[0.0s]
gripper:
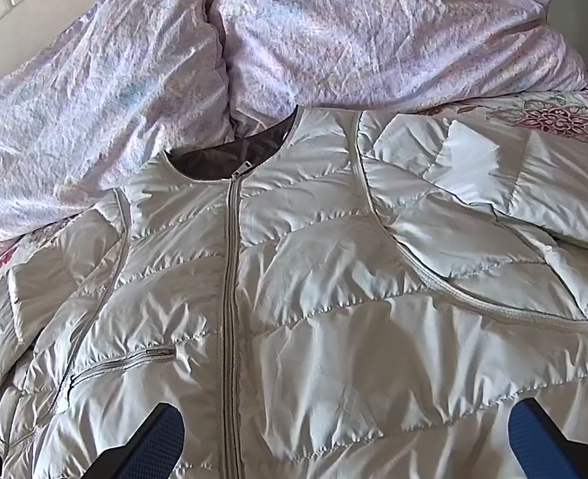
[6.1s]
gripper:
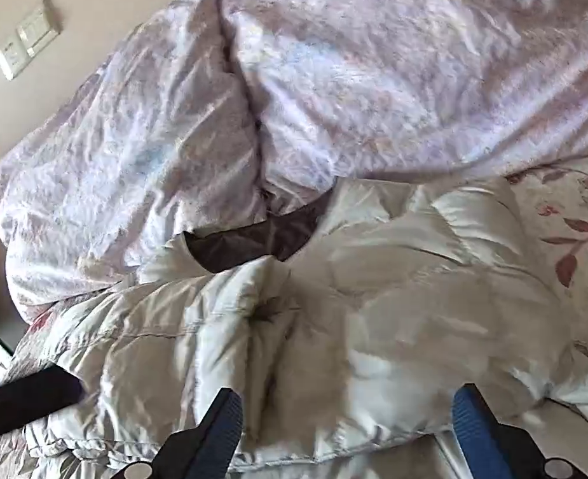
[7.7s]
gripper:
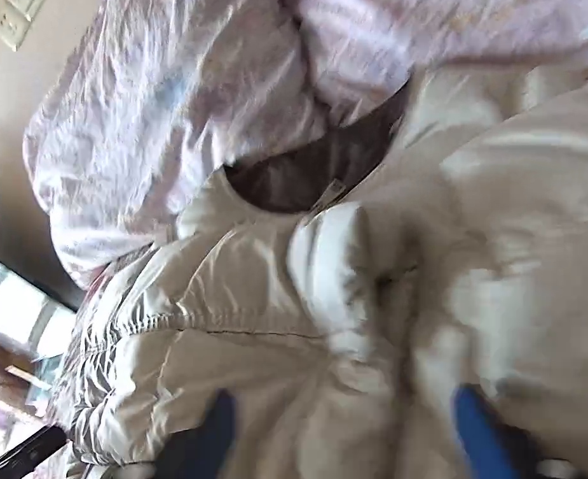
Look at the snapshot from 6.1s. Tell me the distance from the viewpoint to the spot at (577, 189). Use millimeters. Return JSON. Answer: {"answer_mm": 323}
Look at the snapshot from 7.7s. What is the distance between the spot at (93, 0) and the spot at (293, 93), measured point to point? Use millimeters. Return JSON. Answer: {"answer_mm": 422}
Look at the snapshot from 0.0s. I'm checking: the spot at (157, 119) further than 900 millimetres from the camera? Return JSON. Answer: {"answer": false}
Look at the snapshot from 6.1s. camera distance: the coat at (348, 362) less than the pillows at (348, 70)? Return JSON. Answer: {"answer": true}
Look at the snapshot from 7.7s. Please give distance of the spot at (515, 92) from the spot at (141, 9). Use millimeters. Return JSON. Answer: {"answer_mm": 400}
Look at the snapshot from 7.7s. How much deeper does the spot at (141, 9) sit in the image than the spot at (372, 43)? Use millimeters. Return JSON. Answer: {"answer_mm": 61}
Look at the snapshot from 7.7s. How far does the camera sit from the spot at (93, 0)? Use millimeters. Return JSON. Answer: {"answer_mm": 481}
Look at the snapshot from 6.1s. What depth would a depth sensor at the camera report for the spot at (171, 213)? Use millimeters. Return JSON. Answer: {"answer_mm": 502}
